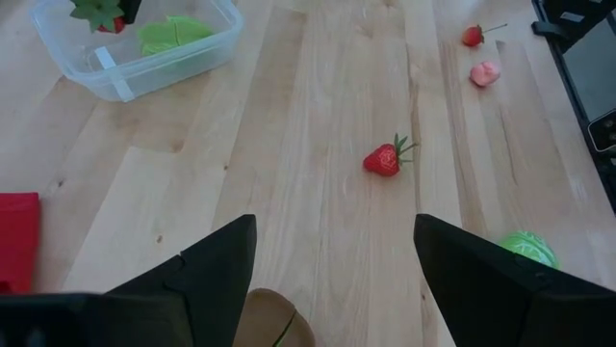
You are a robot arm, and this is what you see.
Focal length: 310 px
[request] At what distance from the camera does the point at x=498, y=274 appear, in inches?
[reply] 2.6 inches.
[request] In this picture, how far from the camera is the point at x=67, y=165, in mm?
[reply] Estimated at 274 millimeters.
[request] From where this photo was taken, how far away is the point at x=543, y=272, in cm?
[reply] 6.5 centimeters from the camera.
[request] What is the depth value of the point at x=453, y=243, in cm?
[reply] Estimated at 8.3 centimeters.
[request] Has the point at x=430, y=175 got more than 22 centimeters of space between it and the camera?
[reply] yes
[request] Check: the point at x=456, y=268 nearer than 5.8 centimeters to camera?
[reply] no
